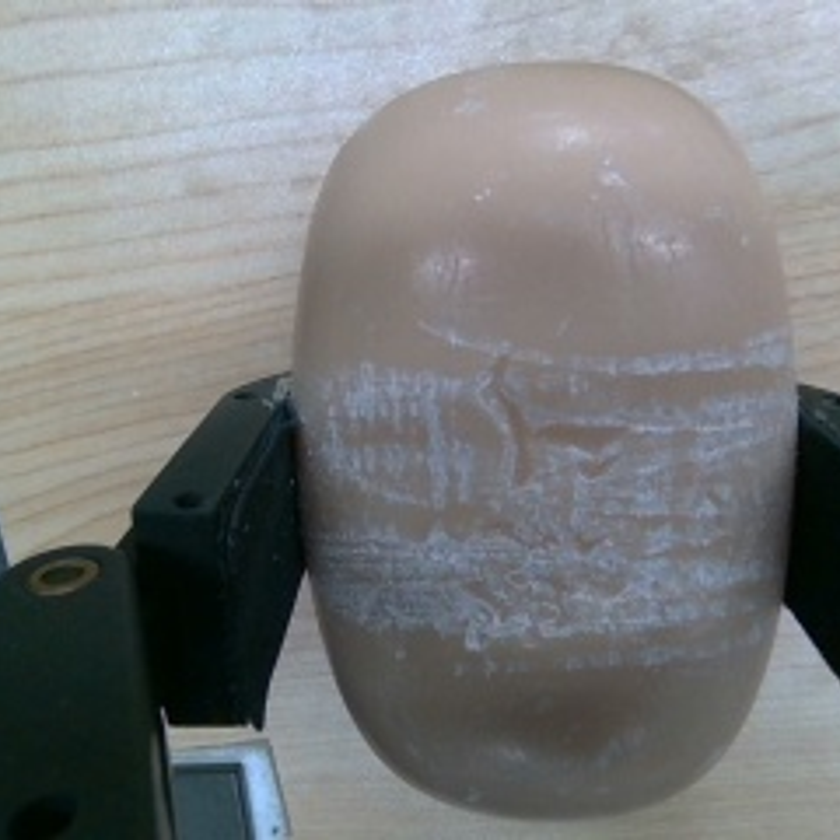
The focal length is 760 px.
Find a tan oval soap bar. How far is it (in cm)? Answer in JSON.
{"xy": [544, 376], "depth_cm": 7.0}
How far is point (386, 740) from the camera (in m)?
0.080
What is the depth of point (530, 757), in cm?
7.7
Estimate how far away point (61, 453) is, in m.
0.131
